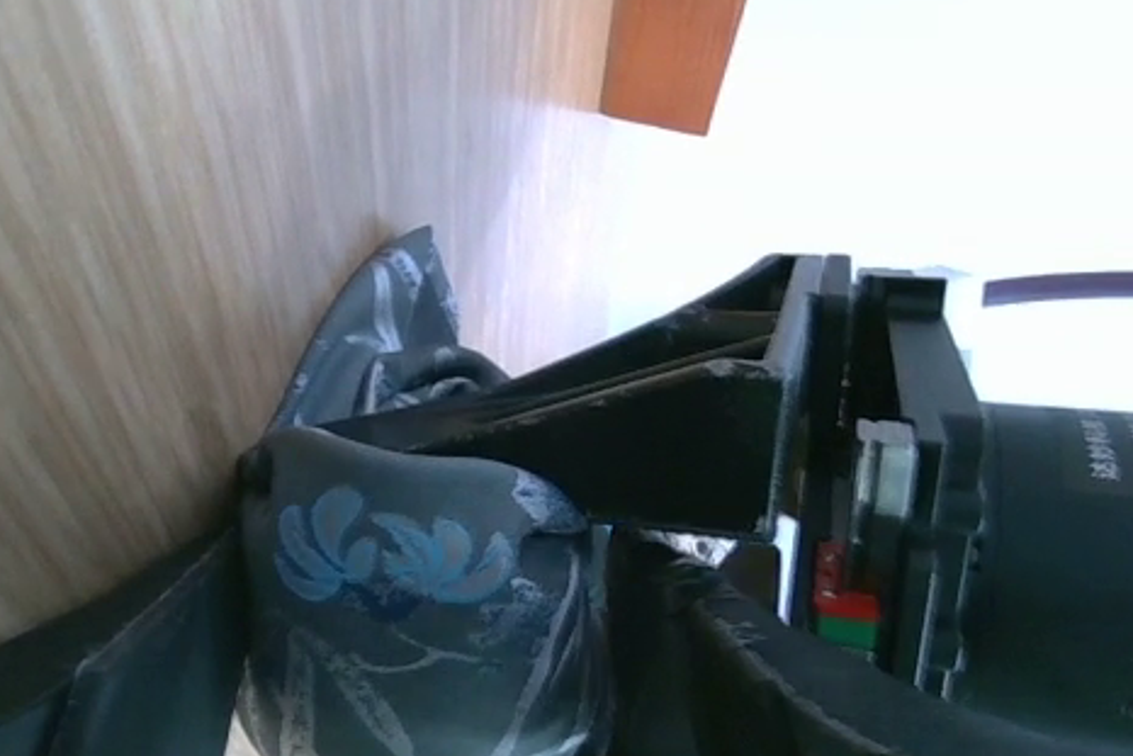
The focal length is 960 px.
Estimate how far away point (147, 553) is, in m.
0.125
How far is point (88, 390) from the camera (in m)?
0.101
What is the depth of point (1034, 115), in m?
0.608
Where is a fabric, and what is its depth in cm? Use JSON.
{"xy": [424, 694], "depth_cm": 11.9}
